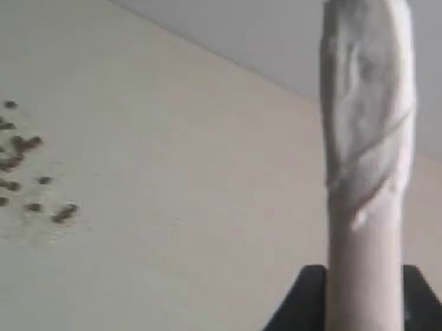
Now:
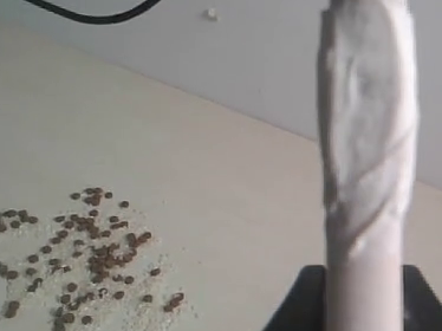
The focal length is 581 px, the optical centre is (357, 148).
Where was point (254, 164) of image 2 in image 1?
[164, 77]
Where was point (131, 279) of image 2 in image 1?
[16, 186]
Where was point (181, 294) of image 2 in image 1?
[73, 206]
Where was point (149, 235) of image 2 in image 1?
[39, 141]
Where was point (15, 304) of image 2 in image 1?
out of view
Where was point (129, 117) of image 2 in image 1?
[21, 11]
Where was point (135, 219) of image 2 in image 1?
[23, 121]
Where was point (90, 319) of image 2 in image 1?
out of view
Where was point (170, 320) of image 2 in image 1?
[60, 232]
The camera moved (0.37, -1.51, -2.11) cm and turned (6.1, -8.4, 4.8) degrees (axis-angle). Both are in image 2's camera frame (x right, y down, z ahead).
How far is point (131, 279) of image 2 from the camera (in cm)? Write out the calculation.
Match in image 1: (16, 186)
Lens distortion: small
With the camera's turn undone = (16, 186) rotated by (-6.1, 8.4, -4.8) degrees = (125, 267)
Parallax in y = 267 - 279 = -12 px
Pixels from centre = 267 - 148 = 119 px
Depth = (focal length · move down - pixels from centre · move ahead) / parallax = (581 · (-1.51) - 119 · (-2.11)) / (-12) = (-877.31 - (-251.09)) / (-12) = -626.22 / (-12) = 52.2 cm
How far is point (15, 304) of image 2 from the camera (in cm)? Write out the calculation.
Match in image 1: out of view, so can't triangulate
Depth ≈ 48.1 cm
